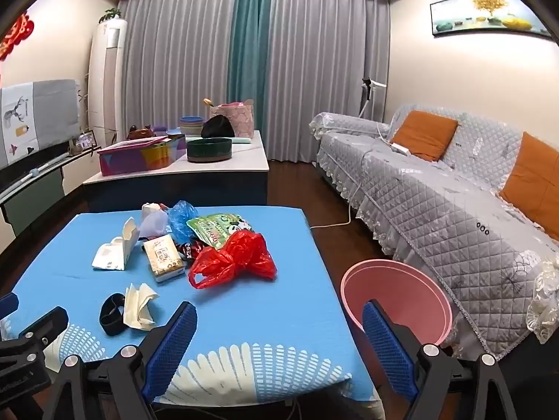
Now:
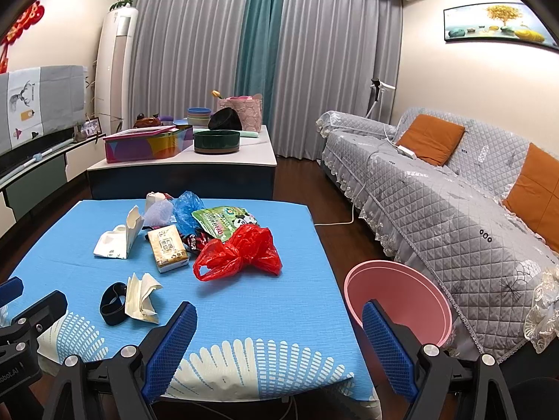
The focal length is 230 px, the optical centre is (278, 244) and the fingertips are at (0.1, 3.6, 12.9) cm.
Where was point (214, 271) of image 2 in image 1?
[209, 278]
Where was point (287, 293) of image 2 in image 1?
[282, 297]
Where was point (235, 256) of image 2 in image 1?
[229, 262]
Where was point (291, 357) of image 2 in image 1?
[288, 360]
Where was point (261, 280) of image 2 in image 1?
[256, 286]
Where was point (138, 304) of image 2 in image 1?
[136, 314]
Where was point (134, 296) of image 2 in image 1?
[132, 306]
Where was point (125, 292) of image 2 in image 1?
[124, 303]
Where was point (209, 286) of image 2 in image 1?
[204, 293]
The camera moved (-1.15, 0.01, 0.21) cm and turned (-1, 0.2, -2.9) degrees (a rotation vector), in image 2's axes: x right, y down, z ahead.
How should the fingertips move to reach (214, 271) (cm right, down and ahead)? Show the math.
Match in image 1: (209, 278)
Lens distortion: small
Without the rotation = (209, 278) rotated by (1, -0.2, 2.9) degrees = (207, 270)
Disparity in x = 207 − 214 = -7 px, too small to triangulate
Depth by eye ≈ 31.7 cm
Right of the camera ≈ -9.2 cm
Down from the camera ≈ 3.9 cm
From the fingertips = (right, down, depth) − fingertips = (-9.2, 3.9, 31.7) − (0.1, 3.6, 12.9) = (-9.3, 0.3, 18.8) cm
Between the fingers? no
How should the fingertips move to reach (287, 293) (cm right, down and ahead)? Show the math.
Match in image 1: (282, 297)
Lens distortion: small
Without the rotation = (282, 297) rotated by (1, -0.2, 2.9) degrees = (279, 293)
Disparity in x = 279 − 287 = -8 px, too small to triangulate
Depth by eye ≈ 33.9 cm
Right of the camera ≈ 1.3 cm
Down from the camera ≈ 7.4 cm
From the fingertips = (right, down, depth) − fingertips = (1.3, 7.4, 33.9) − (0.1, 3.6, 12.9) = (1.2, 3.8, 21.0) cm
Between the fingers? no
